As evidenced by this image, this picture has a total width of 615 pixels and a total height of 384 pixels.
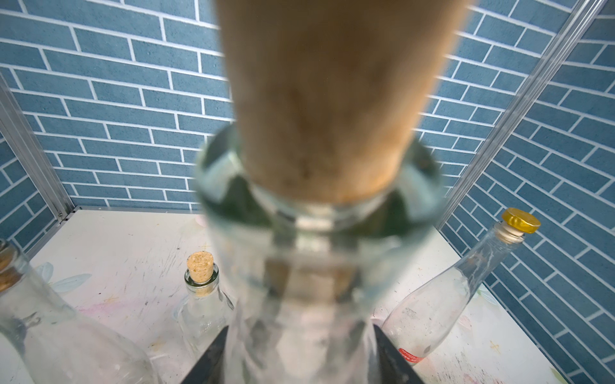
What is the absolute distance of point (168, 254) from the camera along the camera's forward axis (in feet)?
1.639

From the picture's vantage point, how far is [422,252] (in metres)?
0.677

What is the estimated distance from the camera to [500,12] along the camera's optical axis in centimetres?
45.5

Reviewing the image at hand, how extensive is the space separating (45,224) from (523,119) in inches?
49.97

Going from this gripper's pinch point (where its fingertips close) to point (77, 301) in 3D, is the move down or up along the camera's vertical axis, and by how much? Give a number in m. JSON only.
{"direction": "down", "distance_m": 0.114}

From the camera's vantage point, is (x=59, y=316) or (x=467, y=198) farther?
(x=467, y=198)

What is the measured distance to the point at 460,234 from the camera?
0.733m

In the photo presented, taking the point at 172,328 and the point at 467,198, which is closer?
the point at 172,328

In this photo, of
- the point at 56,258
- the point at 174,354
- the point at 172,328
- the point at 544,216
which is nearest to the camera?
the point at 174,354

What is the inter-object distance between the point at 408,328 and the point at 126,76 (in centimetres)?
68.8

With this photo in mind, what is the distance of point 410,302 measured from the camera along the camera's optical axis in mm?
331

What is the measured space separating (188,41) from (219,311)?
47.4 centimetres

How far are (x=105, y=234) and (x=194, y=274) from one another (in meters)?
0.489

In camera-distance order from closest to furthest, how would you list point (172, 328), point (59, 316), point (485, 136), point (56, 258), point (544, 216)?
point (59, 316) < point (172, 328) < point (56, 258) < point (544, 216) < point (485, 136)

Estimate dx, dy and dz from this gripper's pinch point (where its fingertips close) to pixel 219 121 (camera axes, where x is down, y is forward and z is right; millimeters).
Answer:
(-241, 422, -195)

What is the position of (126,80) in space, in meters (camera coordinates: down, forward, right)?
(-0.246, 0.449, -0.362)

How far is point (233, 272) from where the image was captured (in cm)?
8.7

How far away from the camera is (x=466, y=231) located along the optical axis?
712mm

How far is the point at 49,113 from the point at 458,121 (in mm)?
995

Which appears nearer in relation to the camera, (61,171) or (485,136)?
(61,171)

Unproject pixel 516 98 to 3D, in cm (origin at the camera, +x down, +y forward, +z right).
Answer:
(-26.6, 56.4, 56.6)

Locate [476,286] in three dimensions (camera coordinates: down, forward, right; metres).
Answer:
(0.093, 0.267, 0.219)

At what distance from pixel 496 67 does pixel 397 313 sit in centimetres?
59.8

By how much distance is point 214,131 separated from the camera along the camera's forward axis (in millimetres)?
529

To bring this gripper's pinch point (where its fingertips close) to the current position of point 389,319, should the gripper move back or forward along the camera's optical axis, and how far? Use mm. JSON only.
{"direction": "forward", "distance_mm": 272}

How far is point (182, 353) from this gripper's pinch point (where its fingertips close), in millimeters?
384

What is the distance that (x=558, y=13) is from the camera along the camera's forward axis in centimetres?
46.2
